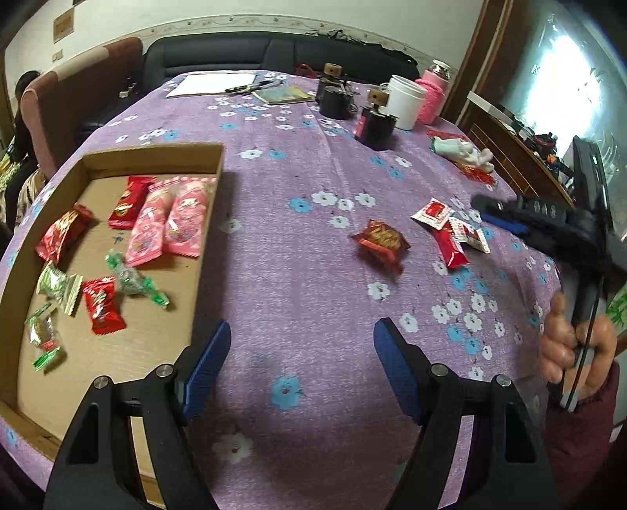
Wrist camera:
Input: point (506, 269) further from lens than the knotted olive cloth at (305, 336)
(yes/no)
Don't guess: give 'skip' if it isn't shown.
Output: skip
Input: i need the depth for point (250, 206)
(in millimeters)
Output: 224
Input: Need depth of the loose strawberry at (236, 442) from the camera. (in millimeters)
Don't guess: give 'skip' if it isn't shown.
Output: skip
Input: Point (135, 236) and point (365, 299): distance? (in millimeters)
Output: 197
